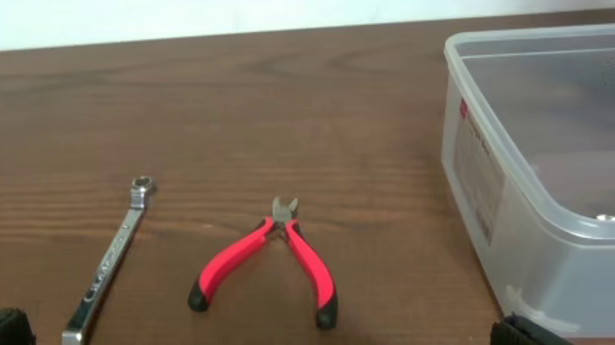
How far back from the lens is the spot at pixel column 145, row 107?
18.3 inches
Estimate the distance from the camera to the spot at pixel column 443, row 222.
13.3 inches
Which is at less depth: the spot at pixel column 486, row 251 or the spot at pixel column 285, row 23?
The spot at pixel column 486, row 251
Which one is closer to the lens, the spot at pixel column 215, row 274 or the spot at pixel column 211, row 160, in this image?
The spot at pixel column 215, row 274
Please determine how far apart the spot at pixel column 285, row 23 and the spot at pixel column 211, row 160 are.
10.8 inches
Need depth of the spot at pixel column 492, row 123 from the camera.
9.9 inches
